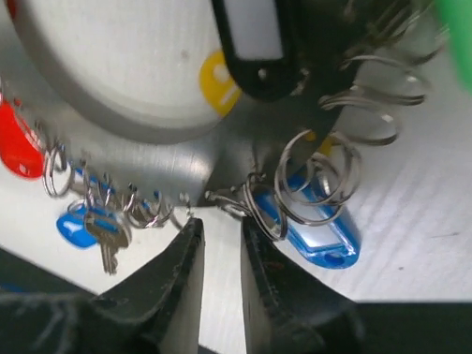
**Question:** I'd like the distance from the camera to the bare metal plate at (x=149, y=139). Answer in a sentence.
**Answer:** In camera coordinates, the bare metal plate at (x=149, y=139) has a depth of 14.5 centimetres.

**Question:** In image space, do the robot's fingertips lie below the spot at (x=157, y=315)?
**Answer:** No.

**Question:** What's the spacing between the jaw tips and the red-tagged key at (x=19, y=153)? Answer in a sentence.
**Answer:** Measured from the fingertips, the red-tagged key at (x=19, y=153) is 10.0 centimetres away.

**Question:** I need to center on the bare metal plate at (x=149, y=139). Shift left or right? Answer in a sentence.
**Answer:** In the photo, the bare metal plate at (x=149, y=139) is found to the left of the gripper.

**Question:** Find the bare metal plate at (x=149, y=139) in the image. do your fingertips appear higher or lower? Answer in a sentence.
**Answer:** The fingertips are lower in the image.

